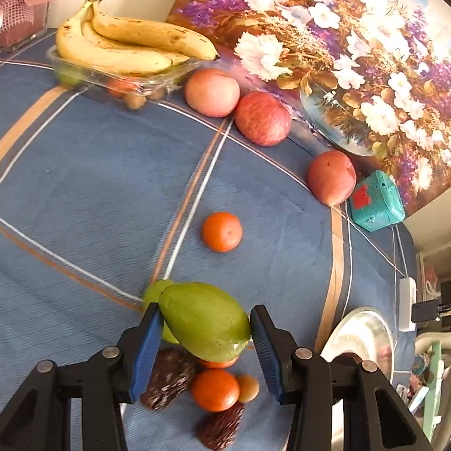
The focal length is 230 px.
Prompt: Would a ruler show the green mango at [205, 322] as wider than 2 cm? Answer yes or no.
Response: yes

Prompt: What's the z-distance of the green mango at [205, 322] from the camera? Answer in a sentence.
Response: The photo places the green mango at [205, 322] at a depth of 9.8 cm.

